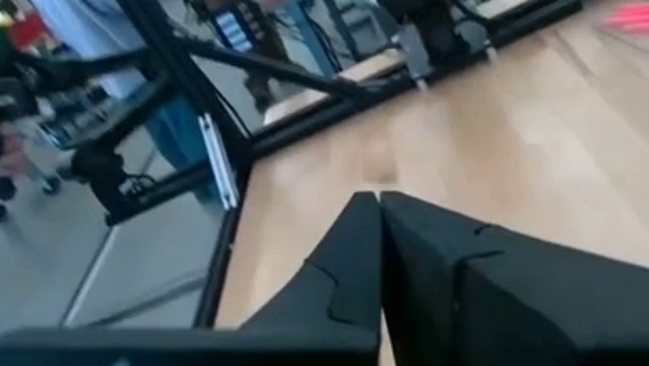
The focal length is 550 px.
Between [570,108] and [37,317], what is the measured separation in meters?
2.81

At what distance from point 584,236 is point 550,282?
432 millimetres

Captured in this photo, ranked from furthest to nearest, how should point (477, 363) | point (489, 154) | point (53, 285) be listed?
1. point (53, 285)
2. point (489, 154)
3. point (477, 363)

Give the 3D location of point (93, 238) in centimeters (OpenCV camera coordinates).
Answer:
(-133.3, 31.6, 317.5)

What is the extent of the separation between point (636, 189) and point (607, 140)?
0.249 feet

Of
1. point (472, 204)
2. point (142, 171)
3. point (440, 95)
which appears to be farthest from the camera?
point (142, 171)

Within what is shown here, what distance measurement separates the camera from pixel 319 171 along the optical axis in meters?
0.76

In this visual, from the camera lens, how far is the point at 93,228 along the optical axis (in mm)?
3283

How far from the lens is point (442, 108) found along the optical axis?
722 mm

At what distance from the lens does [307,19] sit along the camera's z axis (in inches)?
79.80

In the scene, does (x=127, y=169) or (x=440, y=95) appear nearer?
(x=440, y=95)

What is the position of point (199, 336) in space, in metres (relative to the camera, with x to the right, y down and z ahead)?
(-0.008, 0.010, 0.035)

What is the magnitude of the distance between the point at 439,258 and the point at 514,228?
0.45 m

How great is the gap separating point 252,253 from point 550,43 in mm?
479

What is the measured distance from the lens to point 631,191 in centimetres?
46.0

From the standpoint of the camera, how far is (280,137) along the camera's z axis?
86.8 cm

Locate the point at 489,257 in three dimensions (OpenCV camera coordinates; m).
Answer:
(0.022, 0.010, 0.072)

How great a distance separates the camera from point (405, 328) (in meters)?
0.09

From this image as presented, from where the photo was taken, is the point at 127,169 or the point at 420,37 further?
the point at 127,169

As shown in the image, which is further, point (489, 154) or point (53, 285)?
point (53, 285)

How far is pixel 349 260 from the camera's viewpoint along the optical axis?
7.6cm

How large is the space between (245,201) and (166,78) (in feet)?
1.09

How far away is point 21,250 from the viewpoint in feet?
11.67
